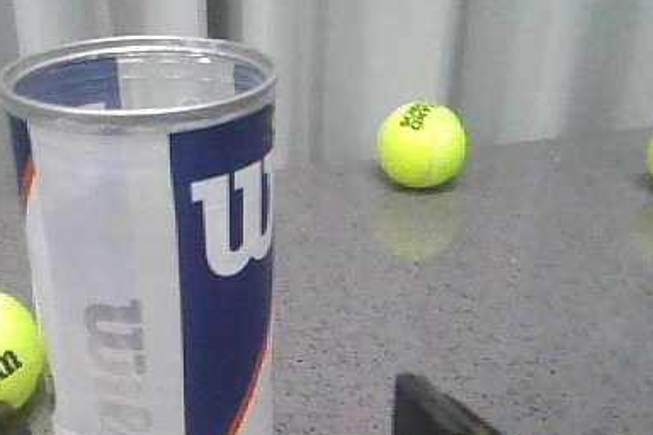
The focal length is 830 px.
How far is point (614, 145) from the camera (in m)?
0.746
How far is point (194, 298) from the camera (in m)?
0.225
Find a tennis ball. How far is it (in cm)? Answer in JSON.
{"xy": [420, 138], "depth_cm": 63.1}
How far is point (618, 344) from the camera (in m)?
0.469
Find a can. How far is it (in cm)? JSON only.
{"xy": [141, 135], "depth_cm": 19.9}
